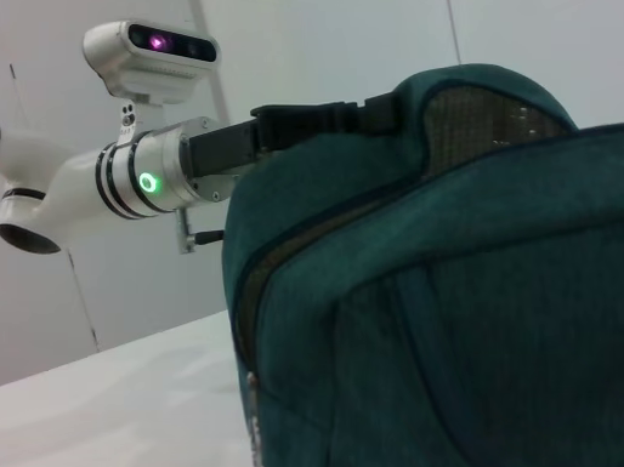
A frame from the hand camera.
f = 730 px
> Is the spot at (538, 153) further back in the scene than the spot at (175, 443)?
No
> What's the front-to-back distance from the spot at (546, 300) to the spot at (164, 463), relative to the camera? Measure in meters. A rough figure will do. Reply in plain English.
How much farther the spot at (164, 463) is than the spot at (546, 300) from the camera: 0.21 m.
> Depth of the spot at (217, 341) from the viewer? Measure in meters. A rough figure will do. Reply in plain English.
The spot at (217, 341) has a depth from the camera of 0.76 m.
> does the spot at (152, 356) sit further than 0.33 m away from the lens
Yes
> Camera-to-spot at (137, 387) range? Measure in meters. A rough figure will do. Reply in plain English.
The distance between the lens and the spot at (137, 387) is 0.67 m.
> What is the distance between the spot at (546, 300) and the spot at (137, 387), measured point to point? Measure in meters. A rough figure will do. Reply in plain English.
The spot at (546, 300) and the spot at (137, 387) are 0.46 m apart.
